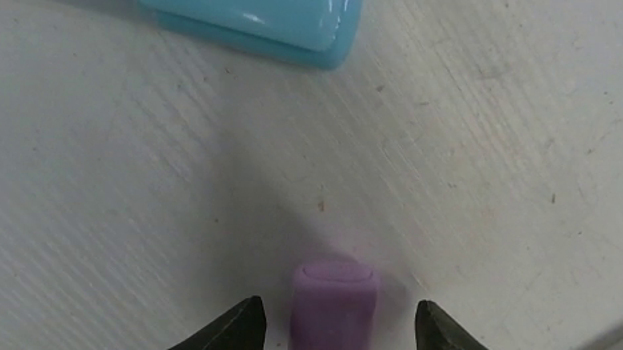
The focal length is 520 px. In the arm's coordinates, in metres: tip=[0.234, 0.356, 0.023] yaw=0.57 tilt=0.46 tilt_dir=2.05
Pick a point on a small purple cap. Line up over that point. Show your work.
Small purple cap: pixel (336, 294)
Spot straight below the gripper: (339, 310)
Gap right in the picture ≈ -0.001 m
Gap up in the picture ≈ 0.010 m
Picture right, in the arm's axes = (cos(yaw), sin(yaw)) = (cos(0.57), sin(0.57)) = (0.842, 0.540)
Picture up, in the arm's axes = (-sin(yaw), cos(yaw)) = (-0.540, 0.842)
Move = gap right · picture right + gap up · picture up = -0.001 · (0.842, 0.540) + 0.010 · (-0.540, 0.842) = (-0.006, 0.008) m
Target = tip + move = (0.234, 0.356) + (-0.006, 0.008) = (0.228, 0.364) m
Distance to move = √((-0.006)² + 0.008²) = 0.010 m
Lined up before moving (within 0.02 m)? 0.010 < 0.02, so yes
